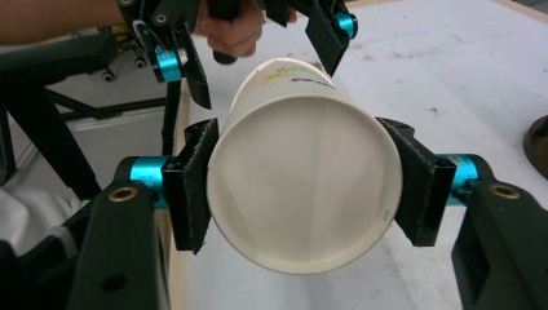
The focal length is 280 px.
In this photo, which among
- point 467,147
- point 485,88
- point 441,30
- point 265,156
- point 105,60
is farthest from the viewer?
point 441,30

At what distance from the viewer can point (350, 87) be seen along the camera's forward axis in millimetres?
336

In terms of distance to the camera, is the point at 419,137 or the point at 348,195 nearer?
the point at 348,195

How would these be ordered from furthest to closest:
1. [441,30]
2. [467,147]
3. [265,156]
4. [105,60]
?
[441,30] > [105,60] > [467,147] > [265,156]

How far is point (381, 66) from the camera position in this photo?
0.360 m

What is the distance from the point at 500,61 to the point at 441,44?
7.4 cm

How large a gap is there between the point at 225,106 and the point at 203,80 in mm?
207

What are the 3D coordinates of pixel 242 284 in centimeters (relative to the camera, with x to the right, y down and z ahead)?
(-2.1, 8.8, 18.9)

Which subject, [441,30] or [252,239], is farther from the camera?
[441,30]

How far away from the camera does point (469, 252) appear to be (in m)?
0.070

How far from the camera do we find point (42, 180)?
1186mm

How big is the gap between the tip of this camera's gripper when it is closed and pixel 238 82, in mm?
283

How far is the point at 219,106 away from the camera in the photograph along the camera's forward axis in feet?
1.108

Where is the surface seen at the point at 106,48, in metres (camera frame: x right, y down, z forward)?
(-0.221, -0.140, 0.369)

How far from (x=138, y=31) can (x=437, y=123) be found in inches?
10.62

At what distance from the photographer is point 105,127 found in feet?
4.352

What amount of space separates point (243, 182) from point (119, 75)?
1889 millimetres

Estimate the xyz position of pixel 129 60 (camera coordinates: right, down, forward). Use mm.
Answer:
(-926, -610, 1800)

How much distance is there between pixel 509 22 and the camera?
1.342 feet

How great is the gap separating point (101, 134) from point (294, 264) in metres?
1.457

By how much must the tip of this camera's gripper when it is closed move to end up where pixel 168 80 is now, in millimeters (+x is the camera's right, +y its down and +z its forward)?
(-62, -44, 30)

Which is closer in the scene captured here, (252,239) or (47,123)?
(252,239)

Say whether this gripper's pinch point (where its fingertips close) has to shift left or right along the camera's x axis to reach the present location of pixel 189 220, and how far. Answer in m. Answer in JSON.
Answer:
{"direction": "left", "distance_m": 0.031}

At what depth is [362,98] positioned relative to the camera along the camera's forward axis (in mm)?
317

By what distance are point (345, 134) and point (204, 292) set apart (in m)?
0.166

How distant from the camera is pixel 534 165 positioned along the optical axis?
0.229 m

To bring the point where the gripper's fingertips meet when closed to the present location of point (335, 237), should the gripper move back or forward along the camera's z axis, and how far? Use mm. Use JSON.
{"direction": "back", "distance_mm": 29}
